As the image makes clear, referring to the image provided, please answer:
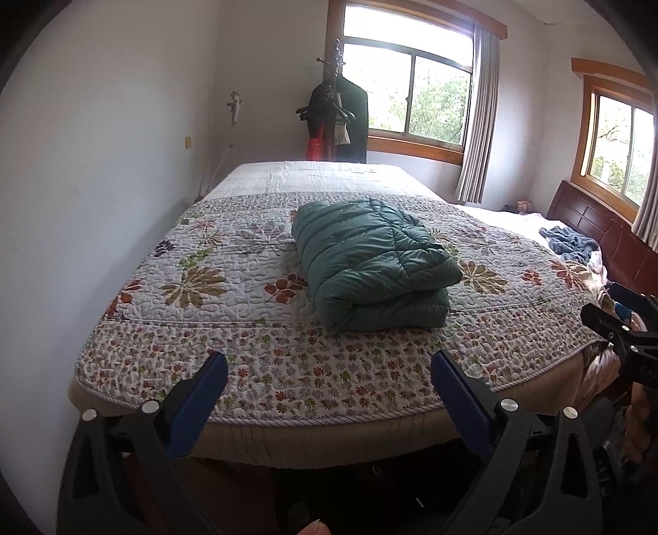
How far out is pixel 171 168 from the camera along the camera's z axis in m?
1.336

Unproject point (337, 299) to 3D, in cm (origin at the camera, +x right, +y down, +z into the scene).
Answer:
(1.0, 2.5, 29.7)

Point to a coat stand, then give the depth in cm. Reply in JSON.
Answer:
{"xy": [337, 124], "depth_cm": 175.1}

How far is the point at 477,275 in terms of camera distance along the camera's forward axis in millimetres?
461

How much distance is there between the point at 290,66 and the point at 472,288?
2327 millimetres

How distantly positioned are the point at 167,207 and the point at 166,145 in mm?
424

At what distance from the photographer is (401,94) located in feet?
6.253

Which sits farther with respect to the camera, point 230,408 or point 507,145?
point 507,145

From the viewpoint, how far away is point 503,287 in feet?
1.399

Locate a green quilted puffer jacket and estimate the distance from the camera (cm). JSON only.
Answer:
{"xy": [371, 268], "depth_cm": 30.3}

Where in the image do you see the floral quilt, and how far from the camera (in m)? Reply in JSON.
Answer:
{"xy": [230, 288], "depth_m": 0.395}

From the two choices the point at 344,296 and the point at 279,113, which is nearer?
the point at 344,296

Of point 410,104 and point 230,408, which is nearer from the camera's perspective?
point 230,408

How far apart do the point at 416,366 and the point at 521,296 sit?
12.30 inches

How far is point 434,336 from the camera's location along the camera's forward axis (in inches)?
12.83

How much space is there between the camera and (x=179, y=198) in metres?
1.513

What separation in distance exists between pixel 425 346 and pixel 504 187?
301.5cm

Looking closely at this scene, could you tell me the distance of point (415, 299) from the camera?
31.4cm

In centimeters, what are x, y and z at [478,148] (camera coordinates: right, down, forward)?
(147.1, -127.4, 191.9)

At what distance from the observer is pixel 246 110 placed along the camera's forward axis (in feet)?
5.966
